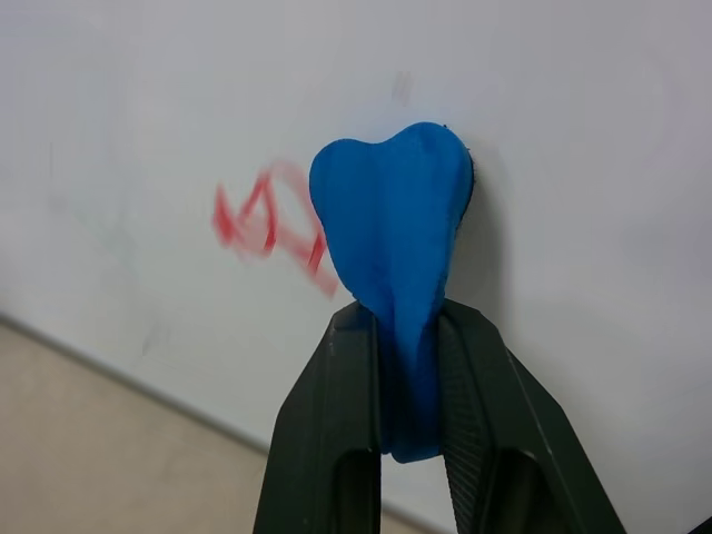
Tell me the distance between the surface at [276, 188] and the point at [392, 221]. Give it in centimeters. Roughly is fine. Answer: 4
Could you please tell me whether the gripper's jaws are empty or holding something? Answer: Holding something
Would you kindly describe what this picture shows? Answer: A dark gripper holds a blue object with a two-lobed end in front of a white surface with smeared red marks, with a beige area at the lower left.
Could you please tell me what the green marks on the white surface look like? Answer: The marks on the white surface are actually red, and they look like smeared, handwritten strokes.
